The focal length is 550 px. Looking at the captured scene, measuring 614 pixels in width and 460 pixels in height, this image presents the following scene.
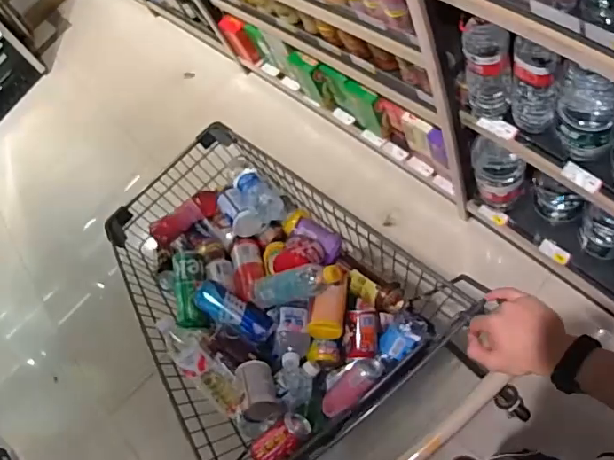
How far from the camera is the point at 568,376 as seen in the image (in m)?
0.511

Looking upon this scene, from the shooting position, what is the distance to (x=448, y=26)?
3.303ft

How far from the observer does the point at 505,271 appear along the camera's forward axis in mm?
1828

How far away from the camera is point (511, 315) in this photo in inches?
23.01

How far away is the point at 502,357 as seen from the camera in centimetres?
57.0

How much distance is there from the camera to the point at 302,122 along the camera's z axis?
1922 millimetres

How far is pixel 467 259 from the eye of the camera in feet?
5.894

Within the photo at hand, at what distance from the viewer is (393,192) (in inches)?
68.34

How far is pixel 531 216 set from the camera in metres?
1.436
